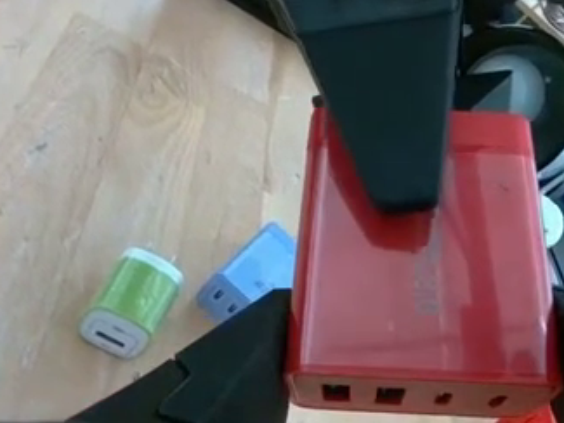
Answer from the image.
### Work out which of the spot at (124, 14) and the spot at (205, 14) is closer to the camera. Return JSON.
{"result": "spot at (124, 14)"}

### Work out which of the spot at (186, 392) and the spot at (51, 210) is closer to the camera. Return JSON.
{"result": "spot at (186, 392)"}

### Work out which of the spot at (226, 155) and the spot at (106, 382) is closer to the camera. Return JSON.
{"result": "spot at (106, 382)"}

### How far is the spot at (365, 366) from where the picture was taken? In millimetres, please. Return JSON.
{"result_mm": 85}

